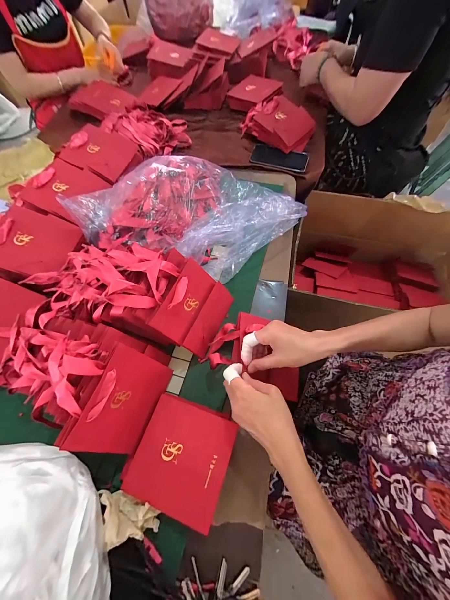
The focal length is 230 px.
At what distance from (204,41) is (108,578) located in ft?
4.548

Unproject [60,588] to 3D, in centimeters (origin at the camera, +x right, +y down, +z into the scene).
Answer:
(-16.2, 28.4, 23.1)

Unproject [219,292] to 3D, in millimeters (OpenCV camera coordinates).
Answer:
(-10, -15, 464)

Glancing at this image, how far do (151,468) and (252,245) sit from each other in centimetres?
46.2

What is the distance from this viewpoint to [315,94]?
0.764 m

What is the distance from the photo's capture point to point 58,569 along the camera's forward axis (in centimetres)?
23.2

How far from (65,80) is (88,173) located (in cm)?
64.8

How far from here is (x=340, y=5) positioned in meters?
1.122

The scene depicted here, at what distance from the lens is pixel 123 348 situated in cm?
34.8

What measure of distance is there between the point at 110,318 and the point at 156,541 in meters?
0.341

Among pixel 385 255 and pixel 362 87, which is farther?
pixel 385 255

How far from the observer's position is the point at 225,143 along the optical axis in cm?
71.0

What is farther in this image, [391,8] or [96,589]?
[391,8]

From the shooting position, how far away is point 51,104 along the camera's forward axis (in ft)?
3.076

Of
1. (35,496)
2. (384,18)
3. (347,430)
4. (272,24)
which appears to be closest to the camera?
(35,496)

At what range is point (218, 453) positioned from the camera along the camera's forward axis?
0.361 m

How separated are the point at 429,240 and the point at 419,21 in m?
0.582

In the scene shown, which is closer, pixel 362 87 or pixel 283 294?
pixel 283 294

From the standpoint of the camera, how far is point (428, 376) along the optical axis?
29.1 centimetres

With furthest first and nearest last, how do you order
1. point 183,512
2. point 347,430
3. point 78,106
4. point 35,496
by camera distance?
1. point 78,106
2. point 347,430
3. point 183,512
4. point 35,496

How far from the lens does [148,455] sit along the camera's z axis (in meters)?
0.360

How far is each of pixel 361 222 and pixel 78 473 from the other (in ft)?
3.254

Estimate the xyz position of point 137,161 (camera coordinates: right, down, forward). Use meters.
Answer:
(-0.246, -0.388, 0.659)
